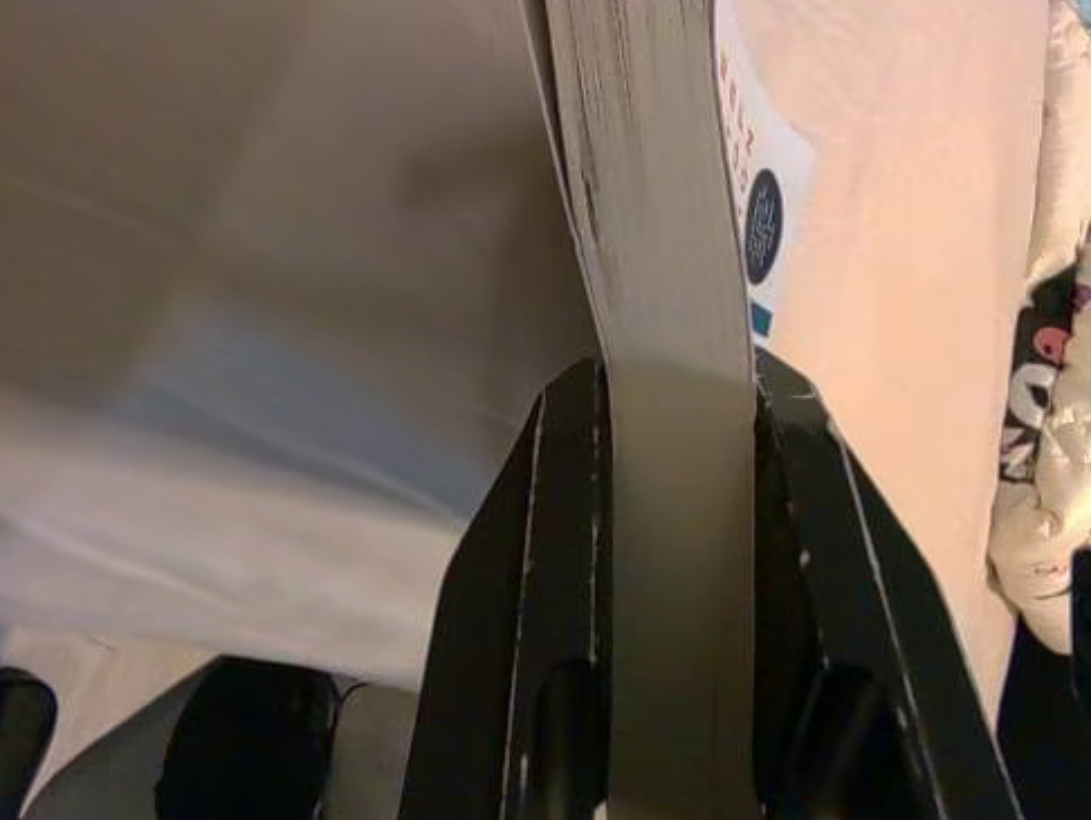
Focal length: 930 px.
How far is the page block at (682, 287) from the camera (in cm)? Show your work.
True span ≈ 1.4 cm
Opposite edges: (592, 296), (742, 282)
Span in pixels = √((742 − 592)² + (296 − 282)²) = 151 px
Distance = focal length × true span / span in pixels = 930 × 1.4 / 151 = 8.6 cm
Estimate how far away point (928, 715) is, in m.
0.06
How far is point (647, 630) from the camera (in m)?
0.08
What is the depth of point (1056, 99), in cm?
84.2
